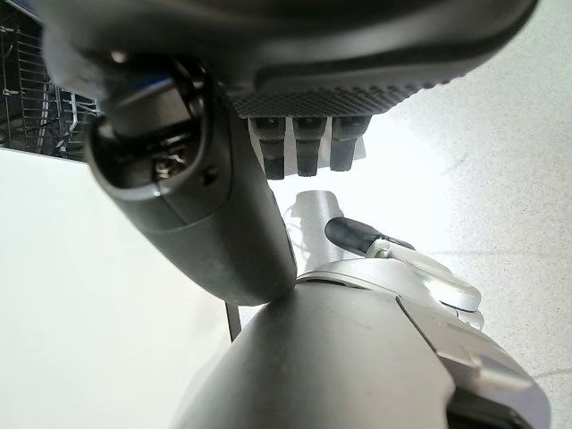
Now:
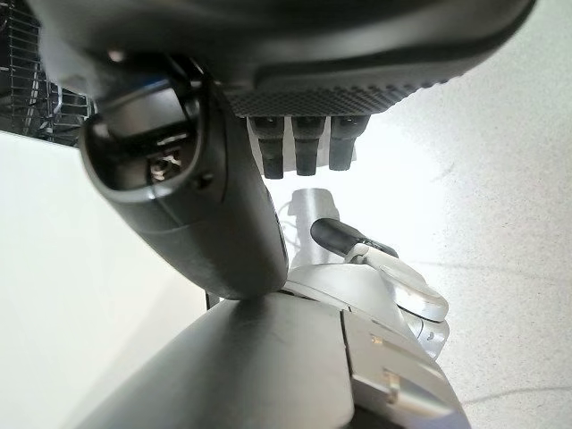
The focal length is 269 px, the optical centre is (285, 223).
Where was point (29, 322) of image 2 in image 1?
[59, 339]
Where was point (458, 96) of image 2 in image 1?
[464, 85]
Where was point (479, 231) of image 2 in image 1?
[497, 220]
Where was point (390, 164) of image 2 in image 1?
[400, 159]
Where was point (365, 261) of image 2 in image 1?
[391, 255]
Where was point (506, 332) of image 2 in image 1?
[532, 321]
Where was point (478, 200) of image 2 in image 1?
[493, 189]
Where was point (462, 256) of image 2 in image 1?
[481, 246]
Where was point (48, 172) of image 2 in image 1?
[68, 189]
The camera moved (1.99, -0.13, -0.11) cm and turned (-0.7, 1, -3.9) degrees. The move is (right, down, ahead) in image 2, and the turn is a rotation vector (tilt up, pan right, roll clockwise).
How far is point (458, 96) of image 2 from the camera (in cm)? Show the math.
Match in image 1: (464, 85)
Lens distortion: small
Corrected for the turn = (464, 85) rotated by (0.7, -1, 3.9) degrees = (467, 95)
Disparity in x = 467 − 458 = 9 px, too small to triangulate
Depth by eye ≈ 55.6 cm
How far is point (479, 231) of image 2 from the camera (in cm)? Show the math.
Match in image 1: (497, 220)
Lens distortion: small
Corrected for the turn = (497, 220) rotated by (0.7, -1, 3.9) degrees = (489, 231)
Disparity in x = 489 − 479 = 10 px
Pixels from centre = 489 − 285 = 204 px
Depth = (focal length × move right − pixels from centre × move ahead) ÷ disparity = (269 × 1.99 − 204 × (-0.11)) ÷ 10 = (535.31 − (-22.44)) ÷ 10 = 557.75 ÷ 10 = 55.8 cm
